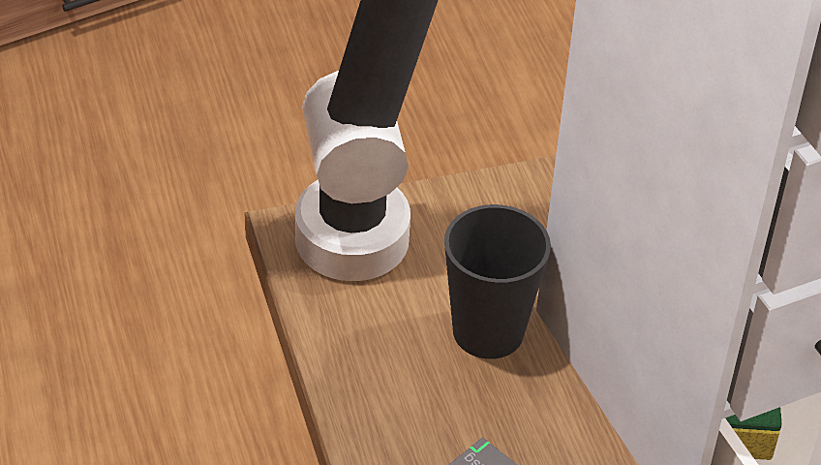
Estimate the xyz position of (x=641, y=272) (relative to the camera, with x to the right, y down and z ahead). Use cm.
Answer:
(14.0, 2.4, 118.6)

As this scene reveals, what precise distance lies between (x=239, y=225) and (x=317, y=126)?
1238 millimetres

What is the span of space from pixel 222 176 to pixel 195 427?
0.417m

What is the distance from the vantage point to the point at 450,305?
1.322 metres

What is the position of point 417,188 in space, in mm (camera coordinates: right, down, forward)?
(5, -32, 1442)

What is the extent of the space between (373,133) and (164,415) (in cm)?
110.3

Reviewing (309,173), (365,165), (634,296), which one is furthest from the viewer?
(309,173)

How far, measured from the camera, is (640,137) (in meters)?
1.134

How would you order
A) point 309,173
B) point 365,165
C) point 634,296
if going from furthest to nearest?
point 309,173 → point 365,165 → point 634,296

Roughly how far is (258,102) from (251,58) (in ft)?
0.297

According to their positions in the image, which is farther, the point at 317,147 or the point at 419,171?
the point at 419,171

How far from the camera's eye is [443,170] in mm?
2618

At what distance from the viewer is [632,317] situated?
121.7 centimetres

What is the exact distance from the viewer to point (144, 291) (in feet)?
8.039

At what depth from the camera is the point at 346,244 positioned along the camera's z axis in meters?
1.352

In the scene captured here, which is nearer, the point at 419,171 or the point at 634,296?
the point at 634,296

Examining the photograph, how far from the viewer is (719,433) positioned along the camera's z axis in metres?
1.183

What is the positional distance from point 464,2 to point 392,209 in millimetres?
1517

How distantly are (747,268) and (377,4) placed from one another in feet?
1.011

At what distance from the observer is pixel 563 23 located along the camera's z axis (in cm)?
283.3

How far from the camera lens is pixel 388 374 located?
1.320 metres

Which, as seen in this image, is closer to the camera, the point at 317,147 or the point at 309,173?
the point at 317,147

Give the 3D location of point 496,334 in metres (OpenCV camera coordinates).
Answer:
(0.057, 0.068, 1.309)
